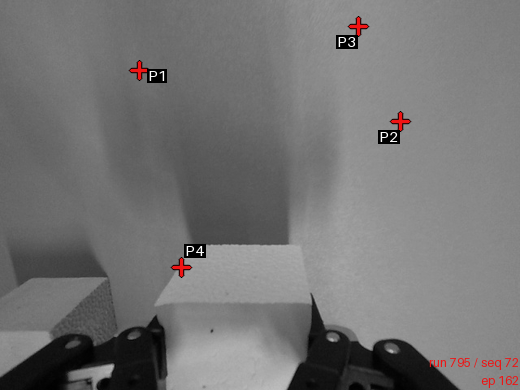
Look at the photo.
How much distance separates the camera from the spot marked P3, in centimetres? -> 17.7 cm
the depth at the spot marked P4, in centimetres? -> 14.0 cm
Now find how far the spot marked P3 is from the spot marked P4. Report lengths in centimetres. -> 16.1 cm
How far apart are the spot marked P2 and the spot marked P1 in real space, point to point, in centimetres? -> 16.0 cm
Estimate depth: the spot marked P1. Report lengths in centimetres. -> 19.0 cm
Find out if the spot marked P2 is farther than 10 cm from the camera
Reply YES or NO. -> YES
